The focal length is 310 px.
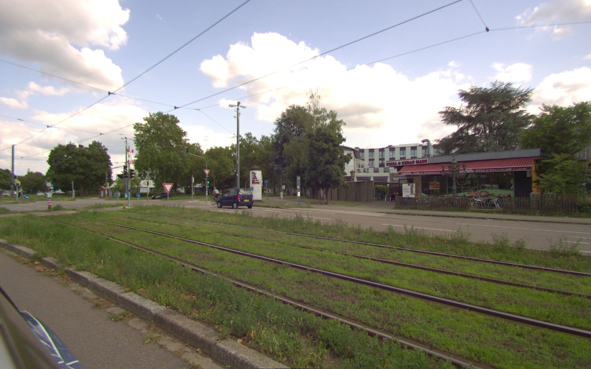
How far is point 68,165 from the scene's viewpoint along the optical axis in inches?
2661

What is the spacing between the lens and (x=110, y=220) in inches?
629

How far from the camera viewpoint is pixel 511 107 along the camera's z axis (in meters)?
47.0

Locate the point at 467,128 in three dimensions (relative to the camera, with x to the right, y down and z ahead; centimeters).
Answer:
(3021, -912, 5270)

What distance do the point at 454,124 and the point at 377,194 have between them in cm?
3063

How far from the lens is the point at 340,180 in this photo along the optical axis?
103 feet

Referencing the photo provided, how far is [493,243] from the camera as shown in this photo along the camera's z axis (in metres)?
7.57

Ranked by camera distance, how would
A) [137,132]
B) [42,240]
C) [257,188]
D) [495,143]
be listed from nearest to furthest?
[42,240] < [257,188] < [495,143] < [137,132]

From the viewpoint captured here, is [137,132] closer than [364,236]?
No

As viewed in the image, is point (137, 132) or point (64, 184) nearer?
point (137, 132)

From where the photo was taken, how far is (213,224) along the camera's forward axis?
43.5 ft

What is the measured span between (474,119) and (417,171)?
106 feet

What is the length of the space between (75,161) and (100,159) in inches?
283

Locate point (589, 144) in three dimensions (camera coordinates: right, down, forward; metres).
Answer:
(19.69, -2.46, 20.24)

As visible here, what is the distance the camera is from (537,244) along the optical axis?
829cm

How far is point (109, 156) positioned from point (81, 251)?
7874 cm

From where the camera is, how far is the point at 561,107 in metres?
21.8

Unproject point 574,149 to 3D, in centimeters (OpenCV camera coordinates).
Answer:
(1803, -209, 1953)

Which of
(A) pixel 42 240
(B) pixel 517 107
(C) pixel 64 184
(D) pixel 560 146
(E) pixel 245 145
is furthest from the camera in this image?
(C) pixel 64 184

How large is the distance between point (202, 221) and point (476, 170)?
64.8 feet

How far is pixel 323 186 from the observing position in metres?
34.5

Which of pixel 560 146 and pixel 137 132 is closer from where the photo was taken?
pixel 560 146

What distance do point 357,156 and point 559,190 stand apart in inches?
1968
